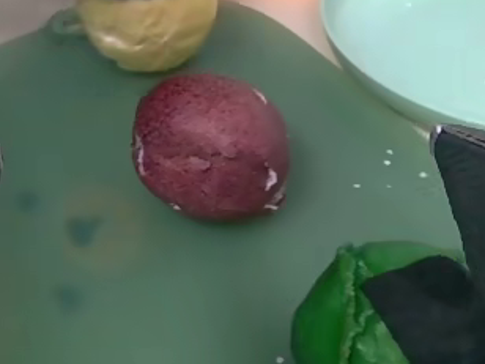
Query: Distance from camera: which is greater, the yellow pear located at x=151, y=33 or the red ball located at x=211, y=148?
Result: yellow pear
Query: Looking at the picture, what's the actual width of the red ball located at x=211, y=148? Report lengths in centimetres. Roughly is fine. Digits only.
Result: 6
